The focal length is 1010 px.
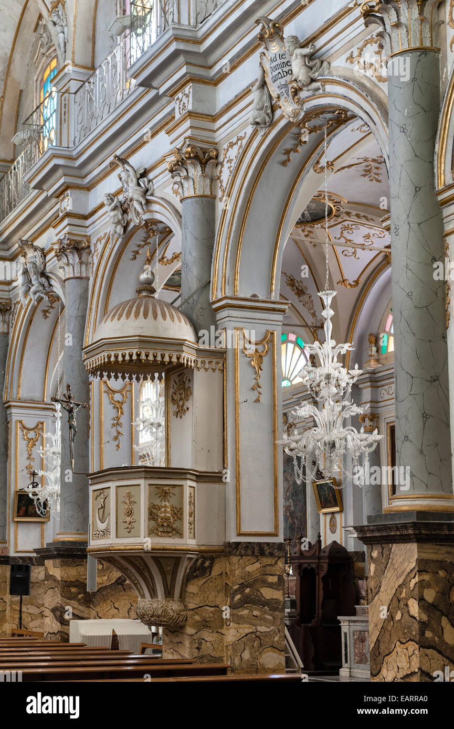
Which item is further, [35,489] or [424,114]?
[35,489]

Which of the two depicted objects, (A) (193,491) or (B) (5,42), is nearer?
(A) (193,491)

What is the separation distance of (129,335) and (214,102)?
9.31 ft

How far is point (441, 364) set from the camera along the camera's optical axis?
689cm

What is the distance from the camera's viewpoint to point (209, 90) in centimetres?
1077

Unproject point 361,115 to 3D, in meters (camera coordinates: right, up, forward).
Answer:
(1.10, 2.04, 8.23)

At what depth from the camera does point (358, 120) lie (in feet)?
36.7

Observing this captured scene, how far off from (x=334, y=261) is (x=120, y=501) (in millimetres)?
9138

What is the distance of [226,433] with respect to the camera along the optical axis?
9938 millimetres

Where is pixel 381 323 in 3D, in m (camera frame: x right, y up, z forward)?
(2.78, 0.73, 18.16)

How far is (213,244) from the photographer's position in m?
10.4

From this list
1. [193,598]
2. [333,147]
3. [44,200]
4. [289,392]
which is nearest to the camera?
[193,598]

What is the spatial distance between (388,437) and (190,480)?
832cm

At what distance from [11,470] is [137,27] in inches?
320

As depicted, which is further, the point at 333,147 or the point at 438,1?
the point at 333,147

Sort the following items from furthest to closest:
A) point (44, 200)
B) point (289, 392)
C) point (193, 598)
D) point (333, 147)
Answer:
point (289, 392) > point (44, 200) > point (333, 147) > point (193, 598)

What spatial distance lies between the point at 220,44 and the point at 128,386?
5.03m

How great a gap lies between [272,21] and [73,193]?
5515 mm

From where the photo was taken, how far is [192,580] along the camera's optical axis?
9.66 metres

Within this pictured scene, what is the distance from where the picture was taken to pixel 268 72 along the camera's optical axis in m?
9.46

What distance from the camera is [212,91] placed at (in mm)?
10773

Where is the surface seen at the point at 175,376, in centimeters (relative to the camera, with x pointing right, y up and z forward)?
(-54, -13, 1038)

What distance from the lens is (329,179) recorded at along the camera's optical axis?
14.2 m
